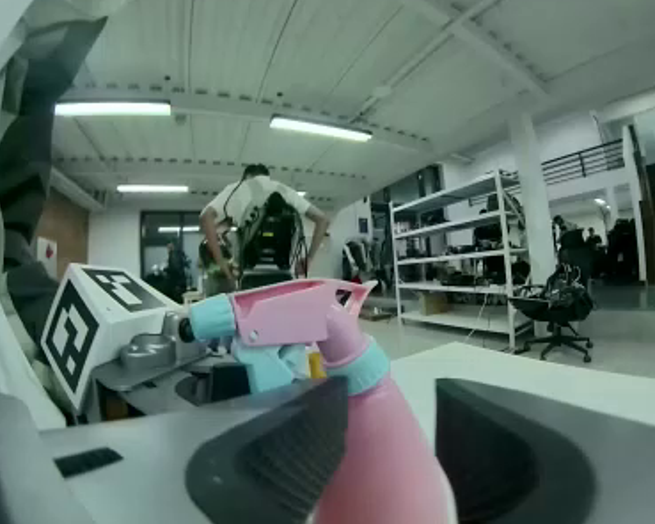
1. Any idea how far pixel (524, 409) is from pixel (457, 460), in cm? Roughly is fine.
4
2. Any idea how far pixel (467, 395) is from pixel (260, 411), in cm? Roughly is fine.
7
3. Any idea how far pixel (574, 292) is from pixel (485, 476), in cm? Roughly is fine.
255
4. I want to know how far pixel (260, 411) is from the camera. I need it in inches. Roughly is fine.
3
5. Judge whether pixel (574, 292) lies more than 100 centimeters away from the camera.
yes
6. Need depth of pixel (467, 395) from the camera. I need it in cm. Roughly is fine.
8
